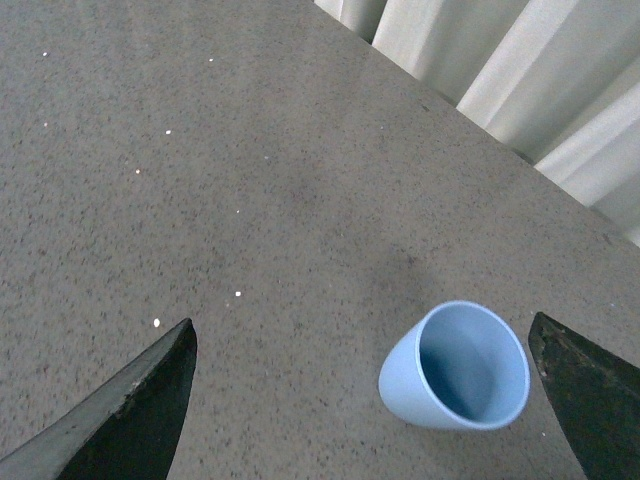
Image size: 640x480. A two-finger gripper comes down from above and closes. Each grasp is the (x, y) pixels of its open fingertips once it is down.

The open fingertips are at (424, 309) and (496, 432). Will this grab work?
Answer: Yes

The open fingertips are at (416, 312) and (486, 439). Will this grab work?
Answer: Yes

